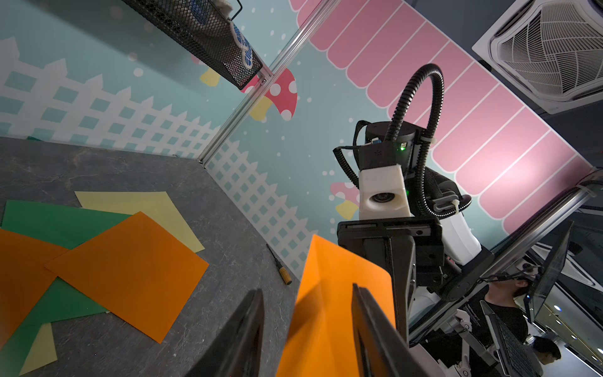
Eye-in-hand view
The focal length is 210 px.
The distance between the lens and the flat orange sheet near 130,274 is 36.4 cm.
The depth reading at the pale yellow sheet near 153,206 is 50.9 cm.
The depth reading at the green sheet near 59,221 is 34.1 cm.
